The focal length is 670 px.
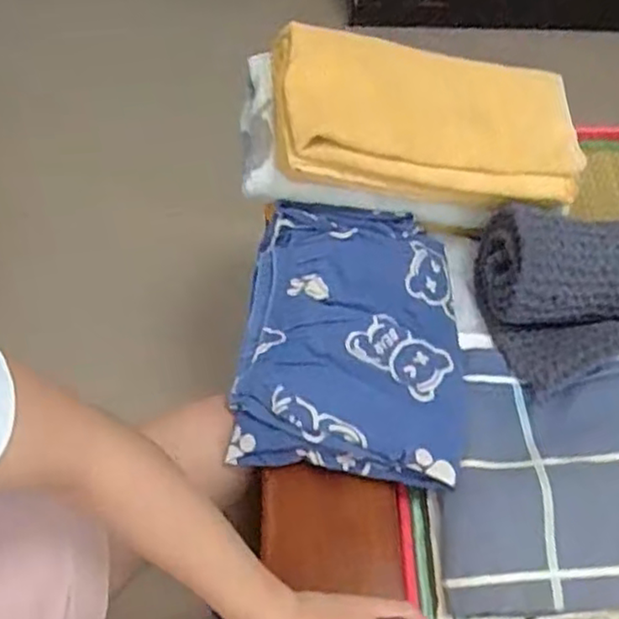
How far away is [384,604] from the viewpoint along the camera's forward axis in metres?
0.519

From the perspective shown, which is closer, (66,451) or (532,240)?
(66,451)

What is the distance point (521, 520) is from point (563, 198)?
0.326m

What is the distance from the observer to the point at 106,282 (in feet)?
3.291

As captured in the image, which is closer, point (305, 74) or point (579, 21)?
point (305, 74)

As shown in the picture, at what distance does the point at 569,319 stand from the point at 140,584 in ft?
2.435

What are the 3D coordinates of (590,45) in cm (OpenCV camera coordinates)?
(75.5, -70.5, 182.6)

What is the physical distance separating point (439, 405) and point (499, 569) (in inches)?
5.75

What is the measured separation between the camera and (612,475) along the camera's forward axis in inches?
22.18

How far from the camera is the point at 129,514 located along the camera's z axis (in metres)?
0.397

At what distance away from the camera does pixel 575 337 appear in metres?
0.642

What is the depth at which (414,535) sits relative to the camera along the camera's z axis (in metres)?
0.580

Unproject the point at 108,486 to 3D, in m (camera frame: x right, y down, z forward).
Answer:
(-0.118, 0.104, 0.386)

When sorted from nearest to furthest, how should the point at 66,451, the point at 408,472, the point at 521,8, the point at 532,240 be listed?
the point at 66,451
the point at 408,472
the point at 532,240
the point at 521,8

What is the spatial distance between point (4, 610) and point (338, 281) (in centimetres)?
39.6

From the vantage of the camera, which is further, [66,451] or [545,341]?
[545,341]

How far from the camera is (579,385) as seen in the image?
0.612 metres

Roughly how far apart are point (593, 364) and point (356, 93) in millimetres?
340

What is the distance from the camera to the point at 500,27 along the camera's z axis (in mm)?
1781

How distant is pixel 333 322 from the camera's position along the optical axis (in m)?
0.627

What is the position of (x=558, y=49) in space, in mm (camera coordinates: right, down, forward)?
(670, -697, 1829)

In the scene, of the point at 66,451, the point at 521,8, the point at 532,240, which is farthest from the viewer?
the point at 521,8

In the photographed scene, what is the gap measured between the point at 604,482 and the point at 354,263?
30.4 centimetres
